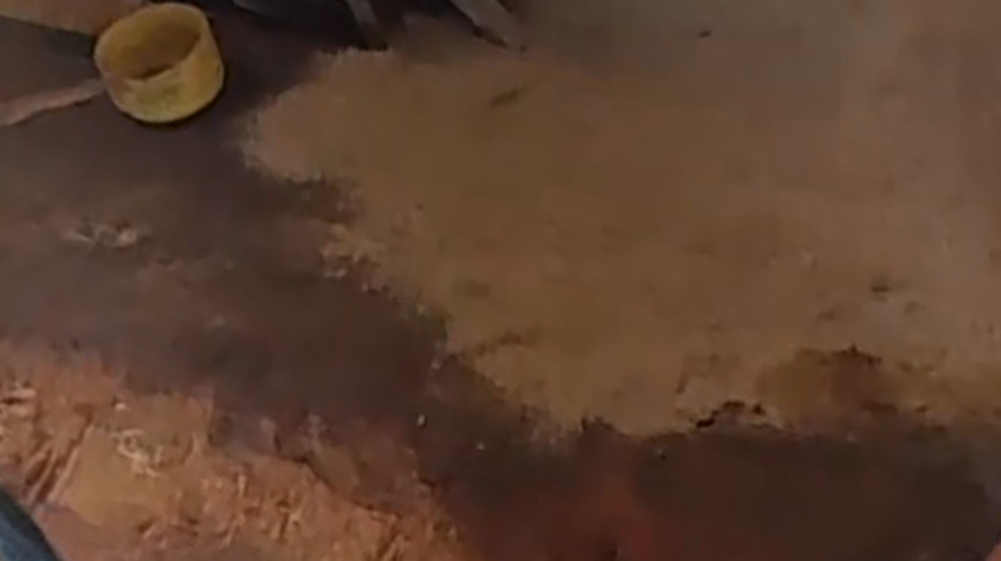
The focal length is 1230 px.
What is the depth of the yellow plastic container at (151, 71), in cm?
176.0
